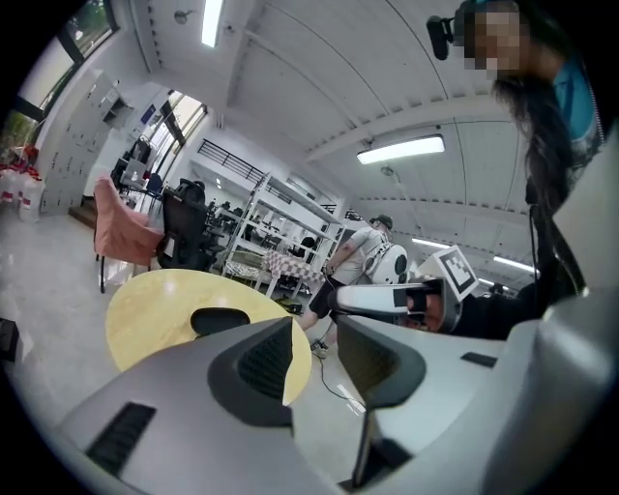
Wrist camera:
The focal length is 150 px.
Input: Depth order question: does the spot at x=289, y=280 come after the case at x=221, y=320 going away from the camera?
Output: Yes
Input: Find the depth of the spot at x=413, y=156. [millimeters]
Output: 1698 mm
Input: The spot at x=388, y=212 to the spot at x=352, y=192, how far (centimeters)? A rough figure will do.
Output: 117 cm
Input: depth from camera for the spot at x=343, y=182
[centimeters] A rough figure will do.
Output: 346 cm
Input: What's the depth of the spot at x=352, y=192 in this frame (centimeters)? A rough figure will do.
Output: 373 cm
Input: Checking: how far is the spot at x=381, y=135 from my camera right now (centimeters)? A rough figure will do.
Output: 165 cm
